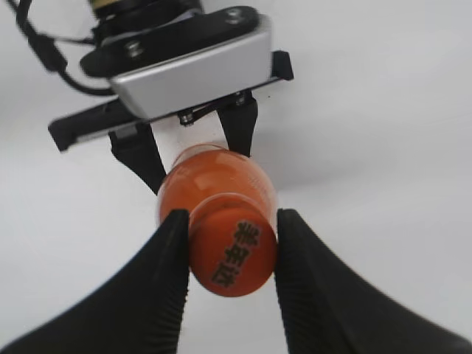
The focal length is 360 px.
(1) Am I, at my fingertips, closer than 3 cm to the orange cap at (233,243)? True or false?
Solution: True
